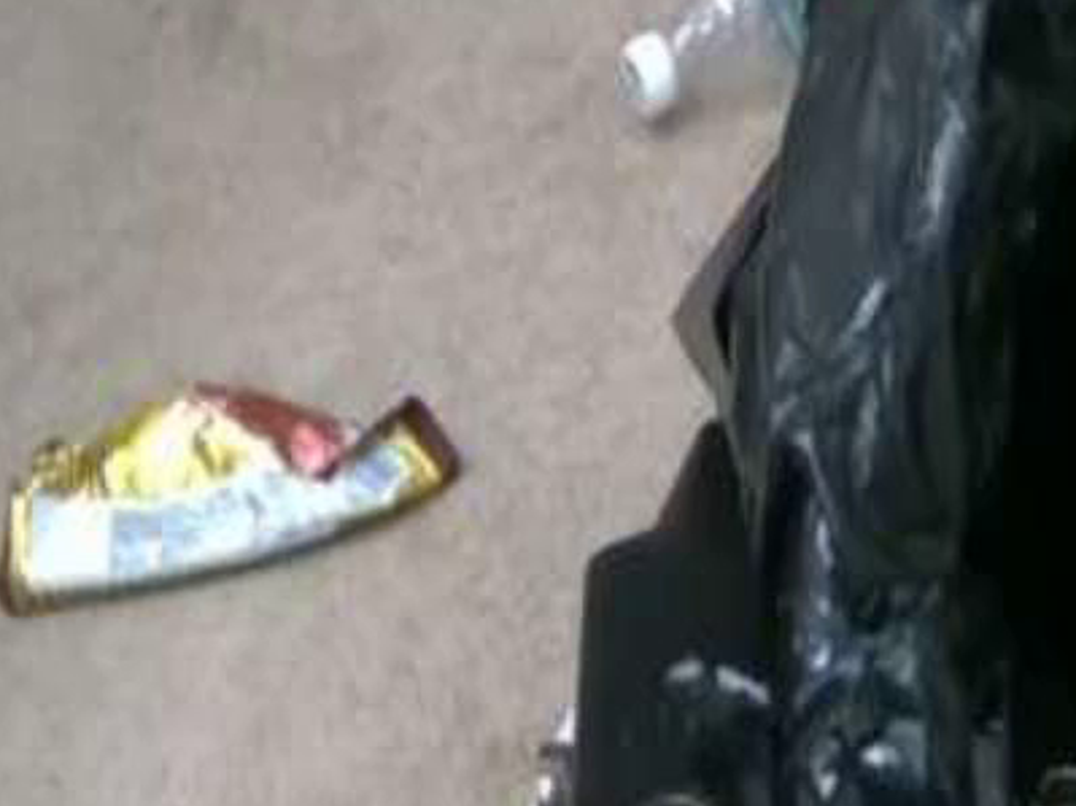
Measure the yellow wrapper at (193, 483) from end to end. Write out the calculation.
True size: about 19.5 cm
Edge pixels: (6, 533), (436, 420)
Size in pixels = sqrt((436 - 6)^2 + (533 - 420)^2) = 445 px
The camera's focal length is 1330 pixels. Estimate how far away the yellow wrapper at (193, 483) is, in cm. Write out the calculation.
Distance = focal length * true size / size in pixels = 1330 * 19.5 / 445 = 58.3 cm
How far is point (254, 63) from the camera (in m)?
0.797
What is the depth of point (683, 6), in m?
0.777
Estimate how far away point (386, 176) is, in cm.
73.1
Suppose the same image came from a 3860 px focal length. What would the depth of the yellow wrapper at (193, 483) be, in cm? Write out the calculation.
Distance = focal length * true size / size in pixels = 3860 * 19.5 / 445 = 169.1 cm
